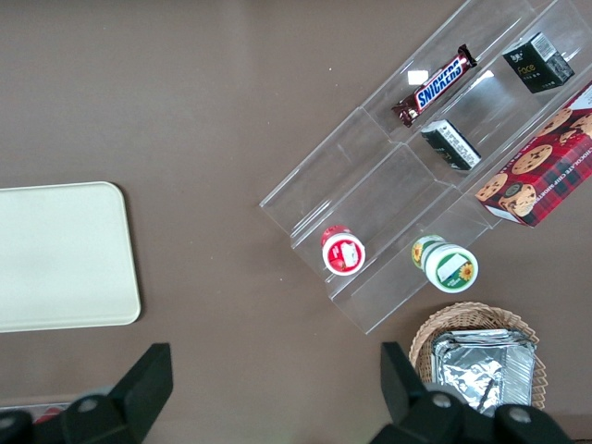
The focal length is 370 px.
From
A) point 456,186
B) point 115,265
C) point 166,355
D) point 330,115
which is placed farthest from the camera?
point 115,265

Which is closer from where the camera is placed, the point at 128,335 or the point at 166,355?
the point at 166,355

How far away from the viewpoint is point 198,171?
614 mm

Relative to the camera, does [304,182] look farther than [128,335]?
No

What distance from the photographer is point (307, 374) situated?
0.670m

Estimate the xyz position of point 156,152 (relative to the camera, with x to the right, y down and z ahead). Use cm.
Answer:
(-24.0, -11.2, 61.1)

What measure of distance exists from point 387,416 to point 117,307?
533mm

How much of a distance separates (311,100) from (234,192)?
0.647 ft

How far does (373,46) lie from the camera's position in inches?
22.58

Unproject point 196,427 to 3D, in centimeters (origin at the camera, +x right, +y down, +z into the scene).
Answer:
(-19.8, 39.4, 69.7)

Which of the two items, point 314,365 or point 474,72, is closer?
point 474,72

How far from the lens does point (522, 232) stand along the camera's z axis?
617 mm

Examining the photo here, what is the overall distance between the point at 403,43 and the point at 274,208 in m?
0.330

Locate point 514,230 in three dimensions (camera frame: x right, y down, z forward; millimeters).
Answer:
(356, 19, 617)

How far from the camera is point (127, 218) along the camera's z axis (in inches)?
24.74

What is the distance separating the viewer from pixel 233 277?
644mm

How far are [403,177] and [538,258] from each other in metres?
0.268

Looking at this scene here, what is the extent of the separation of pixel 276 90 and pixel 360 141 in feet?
0.519

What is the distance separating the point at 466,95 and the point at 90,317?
73.9cm

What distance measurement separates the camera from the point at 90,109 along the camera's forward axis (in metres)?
0.601

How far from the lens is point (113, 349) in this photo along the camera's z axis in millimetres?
679

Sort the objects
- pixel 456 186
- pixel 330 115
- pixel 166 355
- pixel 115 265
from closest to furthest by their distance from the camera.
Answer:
pixel 166 355
pixel 456 186
pixel 330 115
pixel 115 265

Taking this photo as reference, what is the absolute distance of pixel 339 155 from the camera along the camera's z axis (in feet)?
1.977
